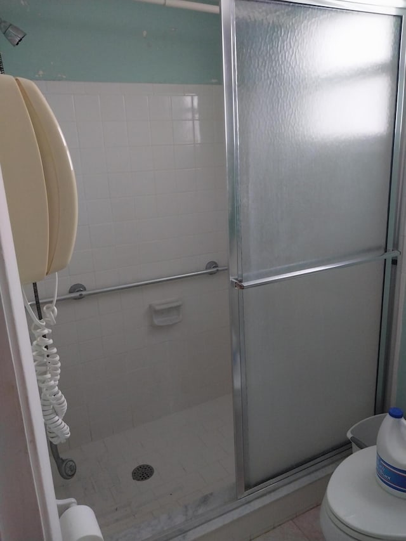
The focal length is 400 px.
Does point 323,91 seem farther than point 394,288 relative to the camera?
No

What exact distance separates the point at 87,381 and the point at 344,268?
1459 mm

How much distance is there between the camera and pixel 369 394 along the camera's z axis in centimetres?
188

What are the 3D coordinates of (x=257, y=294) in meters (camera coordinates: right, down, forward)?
(0.20, 0.09, 1.47)

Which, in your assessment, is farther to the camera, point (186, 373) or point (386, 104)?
point (186, 373)

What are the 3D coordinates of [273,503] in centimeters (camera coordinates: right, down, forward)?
(29, 96, 164)

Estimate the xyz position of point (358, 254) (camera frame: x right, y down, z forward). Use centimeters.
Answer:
(65, -7, 166)

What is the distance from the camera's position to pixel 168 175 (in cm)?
215

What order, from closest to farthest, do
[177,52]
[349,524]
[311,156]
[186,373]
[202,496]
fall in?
[349,524] → [311,156] → [202,496] → [177,52] → [186,373]

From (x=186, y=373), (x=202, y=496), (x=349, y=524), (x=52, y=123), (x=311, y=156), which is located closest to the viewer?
(x=52, y=123)

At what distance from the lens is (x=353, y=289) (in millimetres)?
1701

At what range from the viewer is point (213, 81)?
7.12 ft

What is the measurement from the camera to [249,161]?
1.32m

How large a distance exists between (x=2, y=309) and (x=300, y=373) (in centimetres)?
148

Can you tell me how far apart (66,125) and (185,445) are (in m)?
1.77

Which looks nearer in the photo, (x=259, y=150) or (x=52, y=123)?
(x=52, y=123)

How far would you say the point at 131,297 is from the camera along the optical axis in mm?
2201

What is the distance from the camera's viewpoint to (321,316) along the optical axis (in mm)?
1646

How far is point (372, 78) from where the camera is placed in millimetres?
1496

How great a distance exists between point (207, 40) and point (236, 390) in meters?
1.78

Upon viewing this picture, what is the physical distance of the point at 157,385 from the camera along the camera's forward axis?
238 centimetres

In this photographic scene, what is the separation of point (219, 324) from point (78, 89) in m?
1.52

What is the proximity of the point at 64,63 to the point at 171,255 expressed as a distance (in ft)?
3.51
